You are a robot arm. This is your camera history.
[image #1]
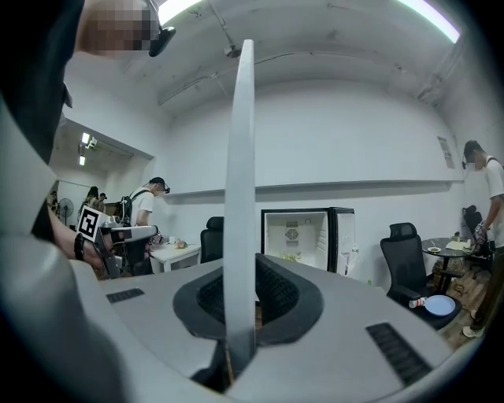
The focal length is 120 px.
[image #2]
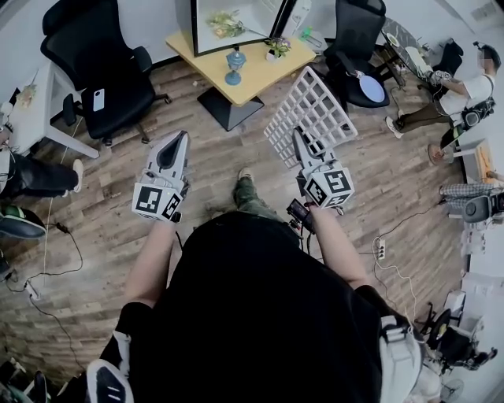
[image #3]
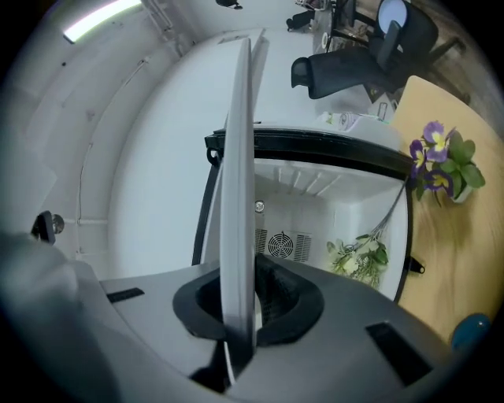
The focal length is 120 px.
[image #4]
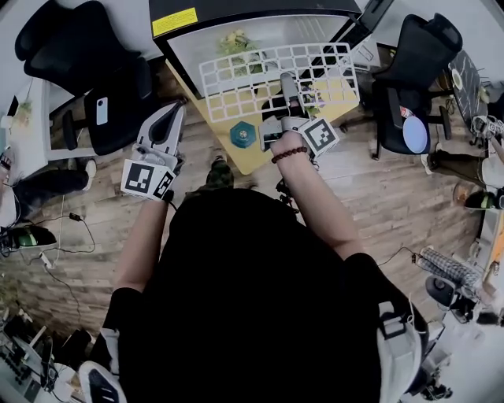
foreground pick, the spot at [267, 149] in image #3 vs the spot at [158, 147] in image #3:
spot at [267, 149] in image #3
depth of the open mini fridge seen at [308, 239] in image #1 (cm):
77.7
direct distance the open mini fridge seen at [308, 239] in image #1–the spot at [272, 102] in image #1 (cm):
159.5
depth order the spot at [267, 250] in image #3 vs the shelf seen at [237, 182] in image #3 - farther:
spot at [267, 250] in image #3
